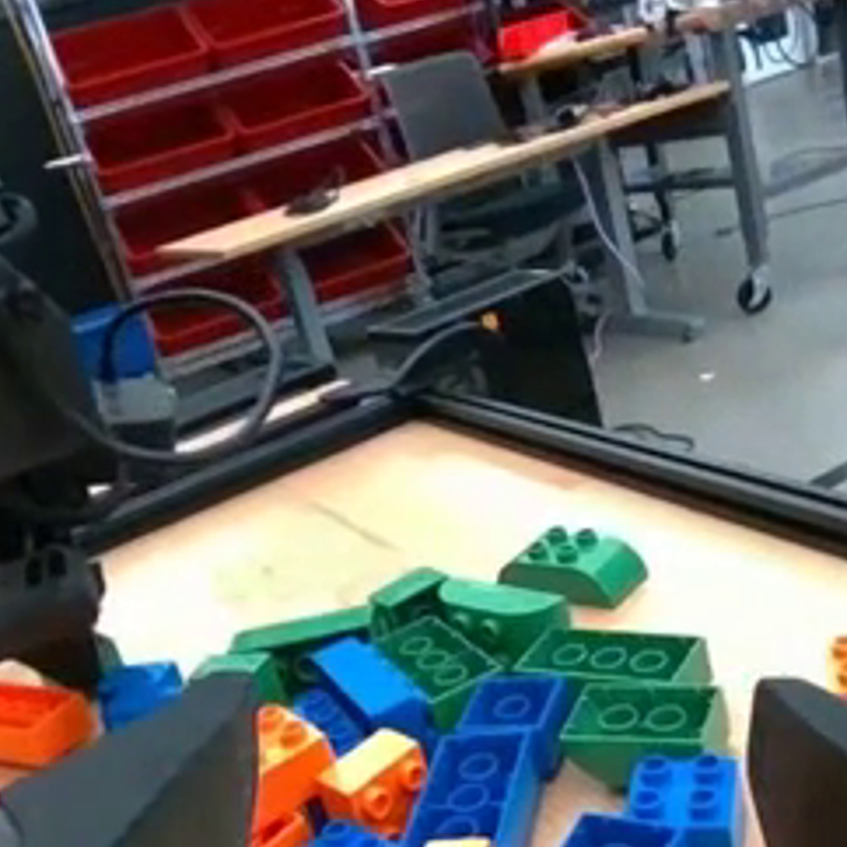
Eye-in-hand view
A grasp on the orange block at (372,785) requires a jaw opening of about 2.9 centimeters.
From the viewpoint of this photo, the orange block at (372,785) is 36.8 centimeters away.
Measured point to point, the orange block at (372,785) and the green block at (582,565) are 17.1 centimeters apart.
